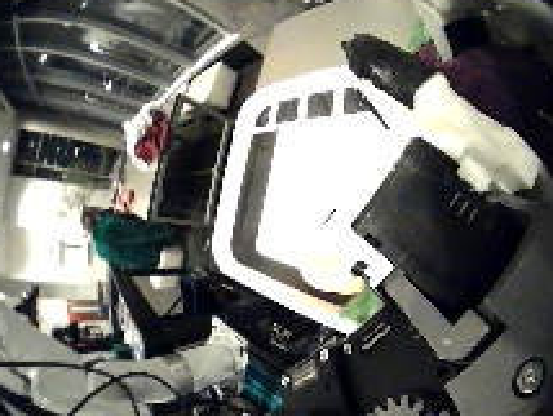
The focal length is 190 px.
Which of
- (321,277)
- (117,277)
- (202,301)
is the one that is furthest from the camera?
(202,301)

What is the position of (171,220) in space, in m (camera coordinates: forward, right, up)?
(1.307, -0.763, -0.085)

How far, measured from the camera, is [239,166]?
0.403m

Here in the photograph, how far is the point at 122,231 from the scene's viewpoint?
4.768ft

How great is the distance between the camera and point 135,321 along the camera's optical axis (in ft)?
1.616

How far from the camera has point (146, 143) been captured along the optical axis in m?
1.199

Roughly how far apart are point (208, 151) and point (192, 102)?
71.3cm

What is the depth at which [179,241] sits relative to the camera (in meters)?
2.000

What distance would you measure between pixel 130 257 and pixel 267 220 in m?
1.769

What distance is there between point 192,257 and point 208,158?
3.404 ft

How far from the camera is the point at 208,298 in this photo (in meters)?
1.232

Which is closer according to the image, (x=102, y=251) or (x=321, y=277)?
(x=321, y=277)

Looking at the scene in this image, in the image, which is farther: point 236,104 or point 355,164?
point 236,104

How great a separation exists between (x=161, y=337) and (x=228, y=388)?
280 mm

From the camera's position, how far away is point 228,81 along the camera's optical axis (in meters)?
1.770

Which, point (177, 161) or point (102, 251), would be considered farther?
point (177, 161)

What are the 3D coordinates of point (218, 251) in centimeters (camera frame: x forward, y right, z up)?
(38.4, -12.0, -9.0)

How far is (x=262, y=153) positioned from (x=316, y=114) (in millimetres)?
144

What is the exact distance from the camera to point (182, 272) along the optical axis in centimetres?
127.4

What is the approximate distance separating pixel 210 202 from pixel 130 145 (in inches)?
30.92

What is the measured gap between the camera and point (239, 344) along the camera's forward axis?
37.6 cm

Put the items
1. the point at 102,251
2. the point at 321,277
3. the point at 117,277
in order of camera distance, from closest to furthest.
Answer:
the point at 321,277 < the point at 117,277 < the point at 102,251

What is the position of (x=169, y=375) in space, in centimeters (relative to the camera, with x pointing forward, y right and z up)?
(25.7, -20.6, -31.9)
